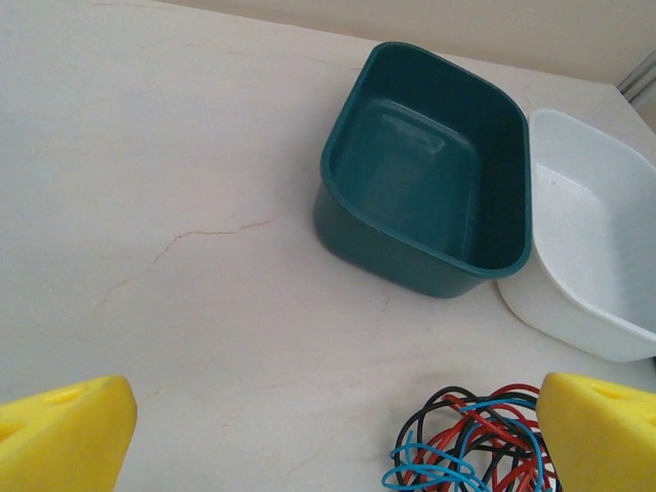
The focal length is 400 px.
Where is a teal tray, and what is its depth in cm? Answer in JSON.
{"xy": [422, 204], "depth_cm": 36.9}
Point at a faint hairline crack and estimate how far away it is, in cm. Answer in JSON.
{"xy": [121, 284], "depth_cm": 25.0}
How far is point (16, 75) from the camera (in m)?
0.310
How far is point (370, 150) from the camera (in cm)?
38.7
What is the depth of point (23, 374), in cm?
20.9
